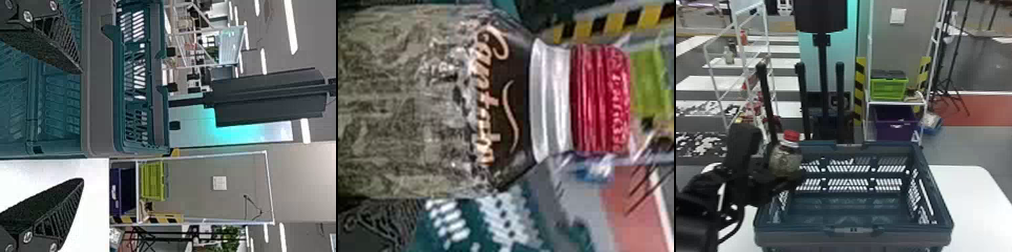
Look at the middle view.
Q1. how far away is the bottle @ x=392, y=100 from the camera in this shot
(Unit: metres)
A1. Somewhere near 0.133 m.

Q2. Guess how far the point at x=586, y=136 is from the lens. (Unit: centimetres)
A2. Around 14.0 cm.

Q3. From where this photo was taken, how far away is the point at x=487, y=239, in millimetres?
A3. Around 494 mm.

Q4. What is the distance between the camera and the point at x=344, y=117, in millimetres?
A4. It's roughly 138 mm from the lens.

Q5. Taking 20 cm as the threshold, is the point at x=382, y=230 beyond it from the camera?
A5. nope

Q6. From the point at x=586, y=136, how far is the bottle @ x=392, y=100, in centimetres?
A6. About 6.3 cm, straight-line.

